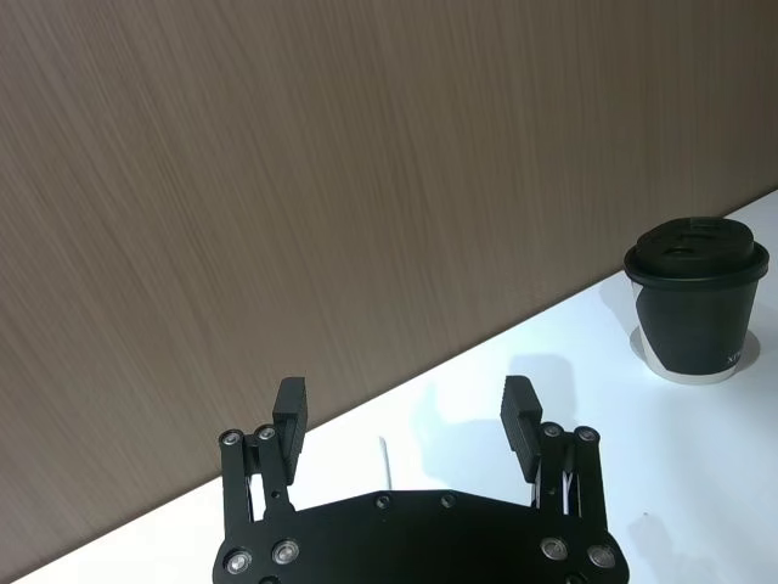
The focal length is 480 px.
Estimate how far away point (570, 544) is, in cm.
11.7
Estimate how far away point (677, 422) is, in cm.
33.3
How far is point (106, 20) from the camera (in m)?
0.287
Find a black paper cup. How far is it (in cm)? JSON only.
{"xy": [695, 268], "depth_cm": 31.6}
